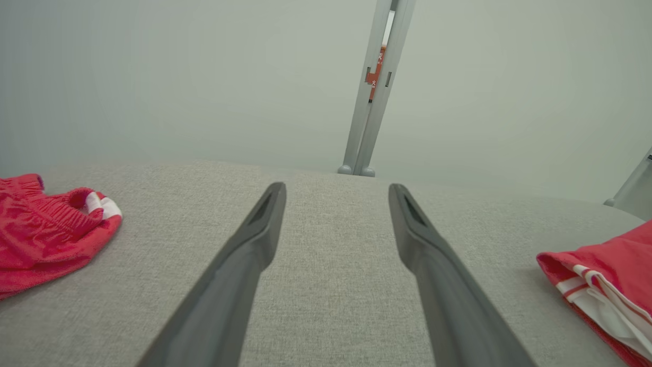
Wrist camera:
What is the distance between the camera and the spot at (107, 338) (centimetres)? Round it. Around 16 cm.
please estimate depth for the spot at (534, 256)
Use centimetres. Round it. 29 cm, roughly.
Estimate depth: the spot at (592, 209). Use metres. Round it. About 0.46 m from the camera.
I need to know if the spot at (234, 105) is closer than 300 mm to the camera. No
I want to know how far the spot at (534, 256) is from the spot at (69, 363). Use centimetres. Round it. About 42 cm, straight-line.
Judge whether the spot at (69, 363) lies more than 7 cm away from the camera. Yes
